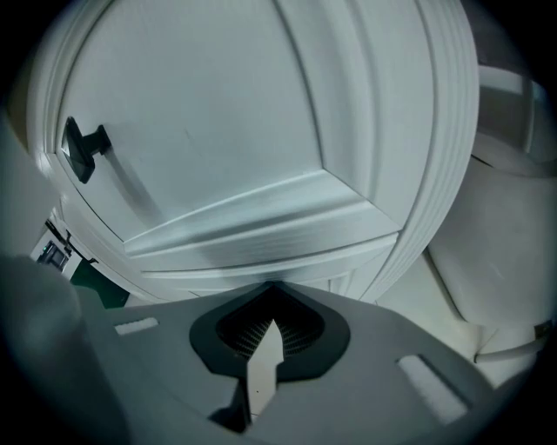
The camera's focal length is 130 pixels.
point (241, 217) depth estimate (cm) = 7.8
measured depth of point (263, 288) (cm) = 9.4
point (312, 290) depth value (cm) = 8.7
